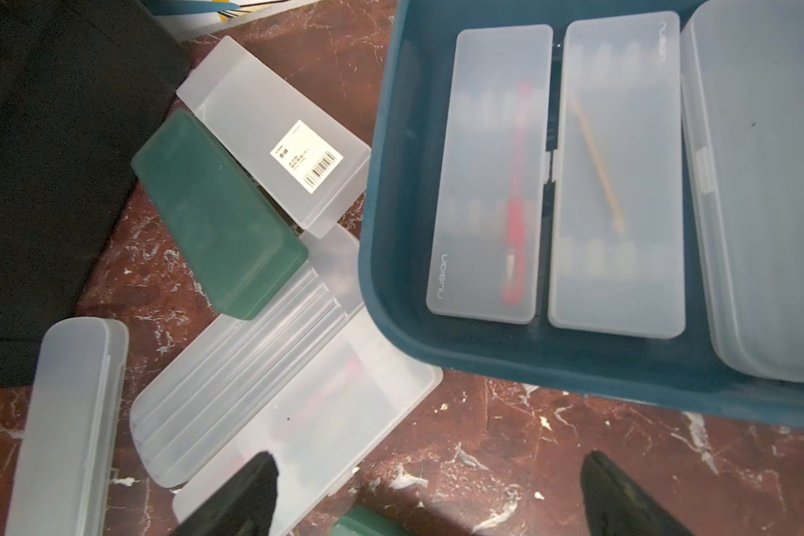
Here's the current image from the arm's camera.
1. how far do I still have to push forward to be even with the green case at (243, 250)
Around 6.0 inches
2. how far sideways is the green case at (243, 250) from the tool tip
Left: 5.1 inches
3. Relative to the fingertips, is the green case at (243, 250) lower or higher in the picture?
Higher
